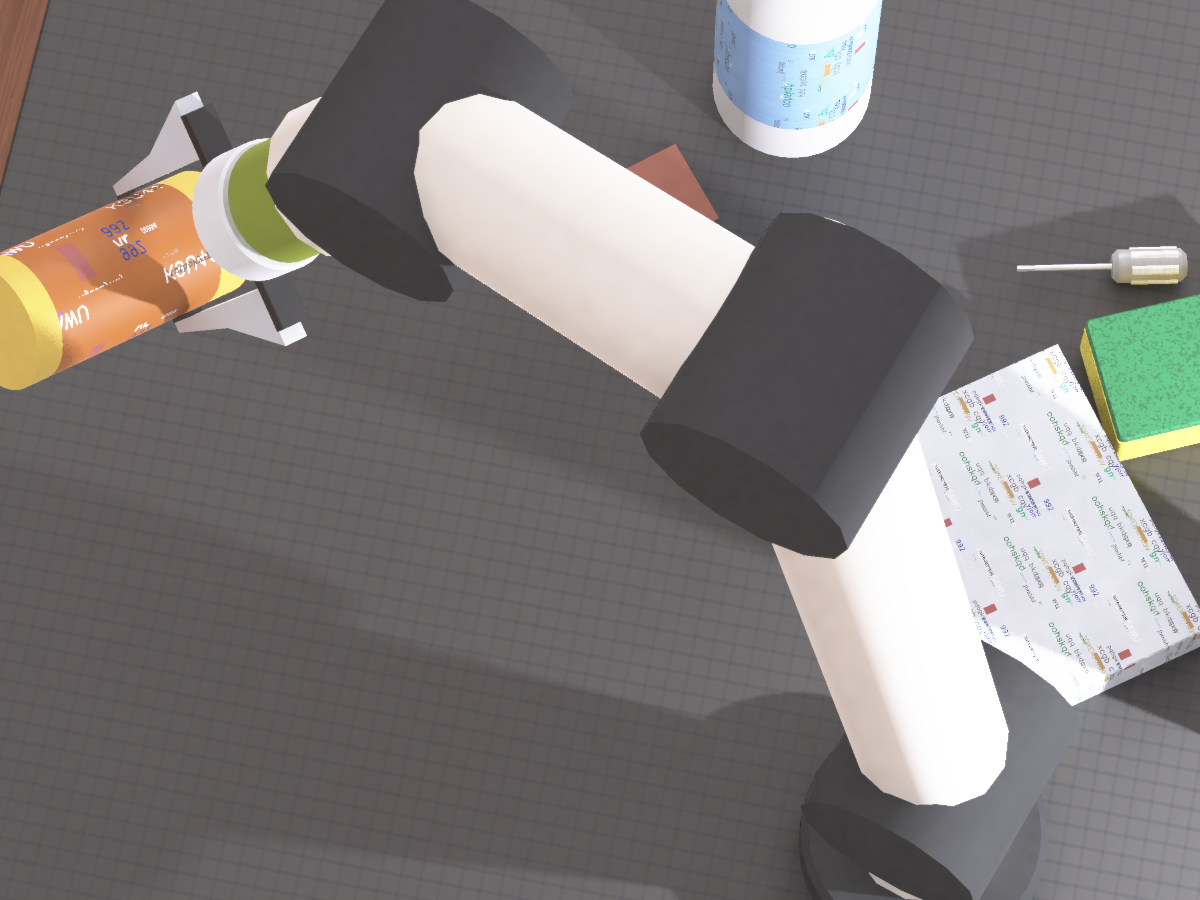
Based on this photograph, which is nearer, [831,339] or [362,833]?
[831,339]

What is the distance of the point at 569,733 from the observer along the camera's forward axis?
2548 mm

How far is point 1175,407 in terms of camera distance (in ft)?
8.417

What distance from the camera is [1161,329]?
2580mm

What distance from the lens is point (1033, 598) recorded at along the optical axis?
8.326ft

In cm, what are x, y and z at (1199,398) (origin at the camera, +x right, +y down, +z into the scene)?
(32.1, -2.8, 256.7)

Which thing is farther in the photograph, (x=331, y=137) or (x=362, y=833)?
(x=362, y=833)

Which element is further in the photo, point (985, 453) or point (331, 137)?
point (985, 453)

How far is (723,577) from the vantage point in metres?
2.576

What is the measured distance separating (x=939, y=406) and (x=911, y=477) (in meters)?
0.547

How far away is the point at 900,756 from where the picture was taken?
226.0 cm

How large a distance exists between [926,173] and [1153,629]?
0.297 metres

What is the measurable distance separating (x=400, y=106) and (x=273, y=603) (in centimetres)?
52.3

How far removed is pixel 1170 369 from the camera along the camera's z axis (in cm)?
257.3

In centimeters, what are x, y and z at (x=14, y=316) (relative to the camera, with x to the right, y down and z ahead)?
(-27.7, -6.3, 227.3)

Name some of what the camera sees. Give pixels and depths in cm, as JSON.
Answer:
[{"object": "box", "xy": [1053, 531], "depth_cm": 255.0}]

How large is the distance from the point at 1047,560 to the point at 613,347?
57.9 cm

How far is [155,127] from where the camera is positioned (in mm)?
2662
